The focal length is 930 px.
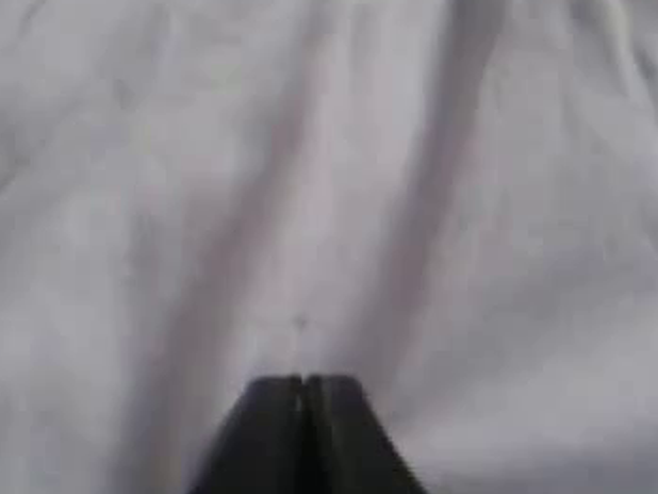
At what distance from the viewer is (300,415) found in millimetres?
106

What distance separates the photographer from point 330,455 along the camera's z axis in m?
0.097

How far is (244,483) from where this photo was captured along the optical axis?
9.0cm

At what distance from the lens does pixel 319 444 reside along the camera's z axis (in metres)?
0.100
